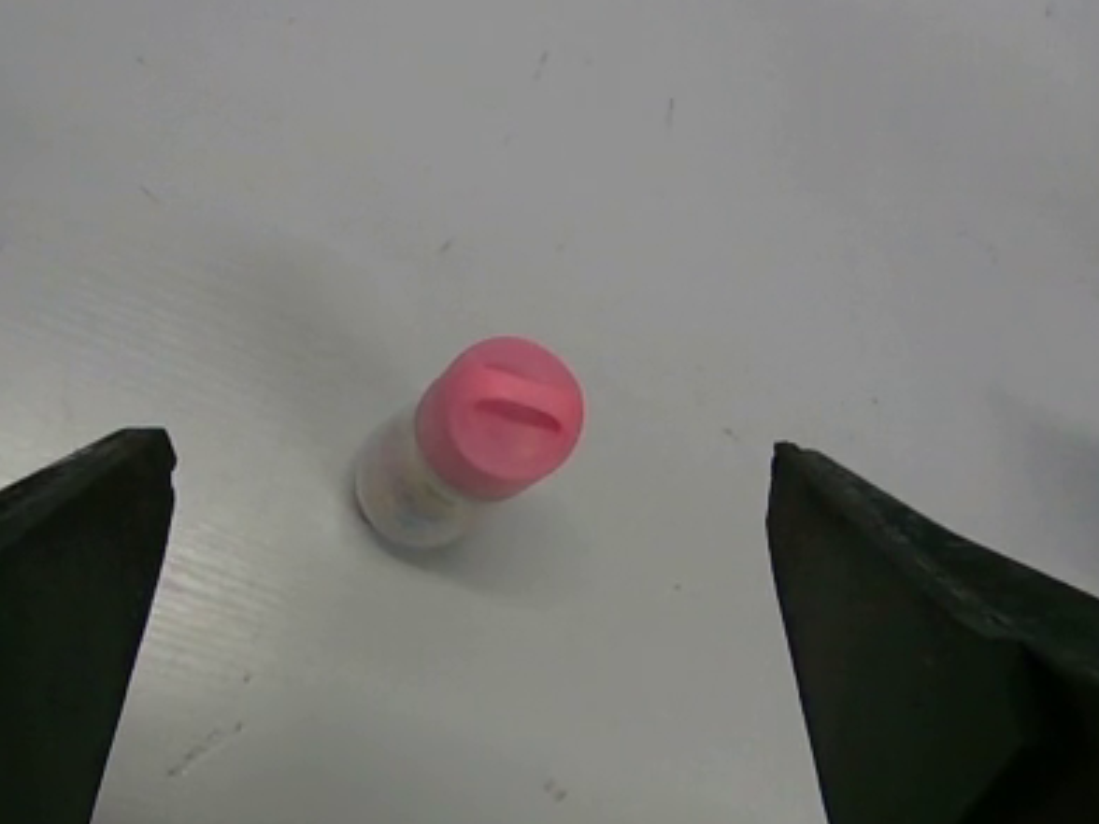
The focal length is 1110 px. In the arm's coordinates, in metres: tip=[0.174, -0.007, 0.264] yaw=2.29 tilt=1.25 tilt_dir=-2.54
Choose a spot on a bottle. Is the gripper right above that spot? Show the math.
Bottle: at (497, 419)
Where the gripper would land: (242, 629)
Error right in the picture ≈ 0.049 m
Error up in the picture ≈ 0.046 m
Picture right, in the arm's axes = (cos(yaw), sin(yaw)) = (cos(2.29), sin(2.29)) = (-0.659, 0.752)
Picture up, in the arm's axes = (-sin(yaw), cos(yaw)) = (-0.752, -0.659)
Move = error right * picture right + error up * picture up = 0.049 * (-0.659, 0.752) + 0.046 * (-0.752, -0.659) = (-0.067, 0.007) m
Target = tip + move = (0.174, -0.007) + (-0.067, 0.007) = (0.107, 0.000) m
Distance to move = sqrt((-0.067)^2 + 0.007^2) = 0.067 m
Lined up (within 0.02 m)? 0.067 >= 0.02, so no
